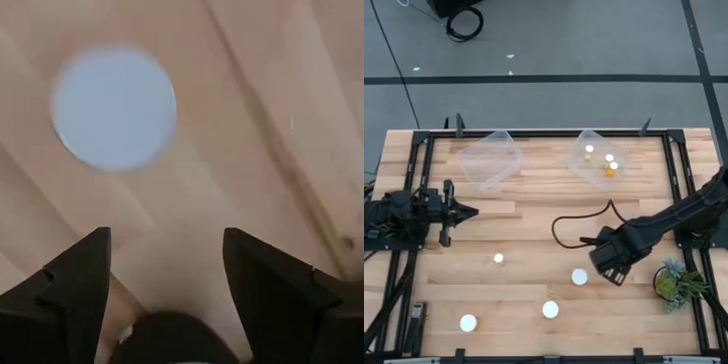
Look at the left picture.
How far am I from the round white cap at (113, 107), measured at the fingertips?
around 5.1 centimeters
